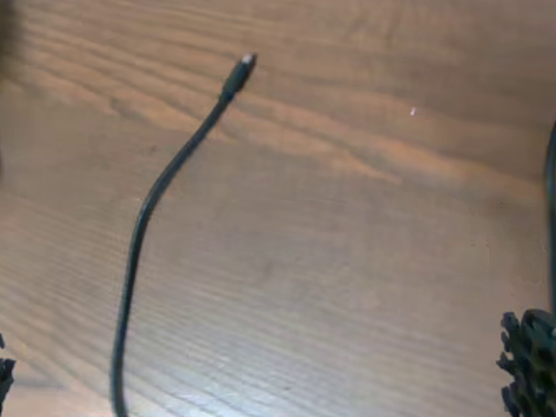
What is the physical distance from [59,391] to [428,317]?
228 millimetres

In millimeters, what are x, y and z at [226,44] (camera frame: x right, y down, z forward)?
(-36, -113, 365)

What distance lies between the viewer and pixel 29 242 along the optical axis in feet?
1.210

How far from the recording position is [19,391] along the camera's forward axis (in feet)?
1.132

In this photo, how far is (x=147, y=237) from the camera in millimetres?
346

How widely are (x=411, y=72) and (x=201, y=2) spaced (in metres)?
0.159

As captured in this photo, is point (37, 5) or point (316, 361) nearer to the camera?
point (316, 361)

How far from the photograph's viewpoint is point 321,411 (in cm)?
29.8

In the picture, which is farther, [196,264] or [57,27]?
[57,27]

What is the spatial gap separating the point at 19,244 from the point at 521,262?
318 millimetres

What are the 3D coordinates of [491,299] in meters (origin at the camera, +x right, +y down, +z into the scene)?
(0.109, 0.046, 0.291)

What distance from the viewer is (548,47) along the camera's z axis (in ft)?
1.024

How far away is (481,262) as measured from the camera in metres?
0.295

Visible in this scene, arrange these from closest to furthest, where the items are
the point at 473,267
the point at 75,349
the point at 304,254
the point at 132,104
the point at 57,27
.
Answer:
the point at 473,267, the point at 304,254, the point at 75,349, the point at 132,104, the point at 57,27

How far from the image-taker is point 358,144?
327mm

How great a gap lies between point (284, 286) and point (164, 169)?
4.42 inches

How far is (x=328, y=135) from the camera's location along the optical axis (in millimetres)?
332

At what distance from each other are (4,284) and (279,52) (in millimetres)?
247

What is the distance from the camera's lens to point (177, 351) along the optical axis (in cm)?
32.5

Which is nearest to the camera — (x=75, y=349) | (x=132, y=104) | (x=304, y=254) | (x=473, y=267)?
(x=473, y=267)

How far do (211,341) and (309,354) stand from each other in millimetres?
59

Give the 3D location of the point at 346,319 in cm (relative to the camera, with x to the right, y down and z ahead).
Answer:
(3.7, 6.0, 30.6)

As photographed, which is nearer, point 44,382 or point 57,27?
point 44,382
